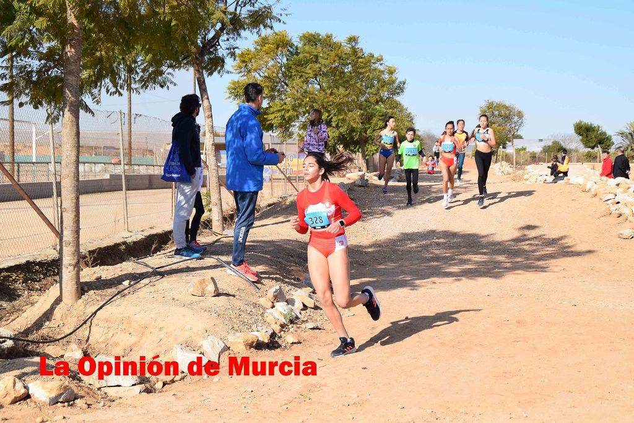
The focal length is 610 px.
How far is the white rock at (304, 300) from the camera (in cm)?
687.1
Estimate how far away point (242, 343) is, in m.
5.38
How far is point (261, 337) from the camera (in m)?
5.52
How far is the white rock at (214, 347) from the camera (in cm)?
520.1
